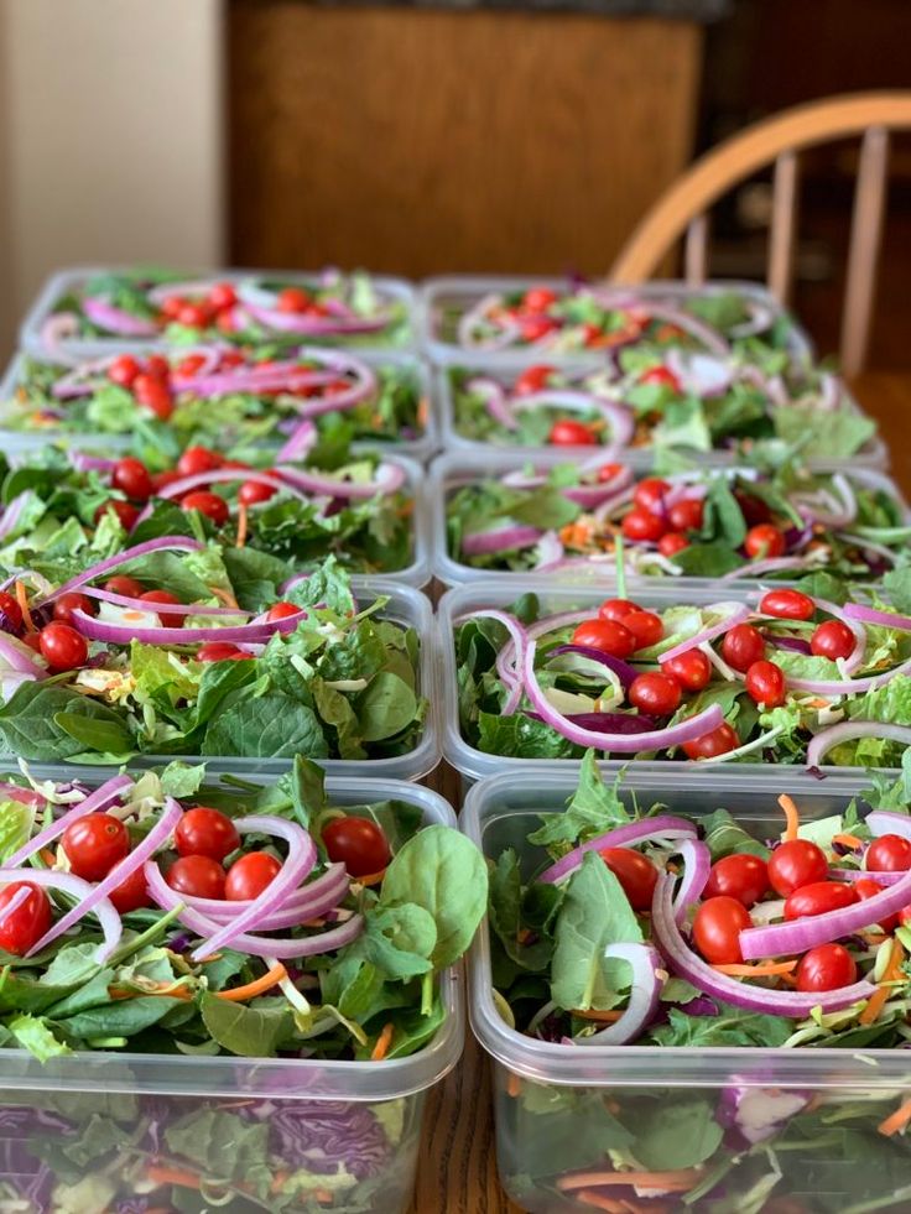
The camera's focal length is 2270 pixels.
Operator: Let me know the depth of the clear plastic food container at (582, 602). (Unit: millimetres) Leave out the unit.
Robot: 958
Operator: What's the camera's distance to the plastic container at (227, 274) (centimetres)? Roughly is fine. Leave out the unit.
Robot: 134
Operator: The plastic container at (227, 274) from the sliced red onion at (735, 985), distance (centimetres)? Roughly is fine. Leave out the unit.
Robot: 70
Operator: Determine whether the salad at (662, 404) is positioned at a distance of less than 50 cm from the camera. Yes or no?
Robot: No.
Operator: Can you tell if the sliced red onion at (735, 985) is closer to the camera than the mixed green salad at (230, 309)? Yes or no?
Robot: Yes.
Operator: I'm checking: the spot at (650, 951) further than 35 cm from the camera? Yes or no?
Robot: Yes.
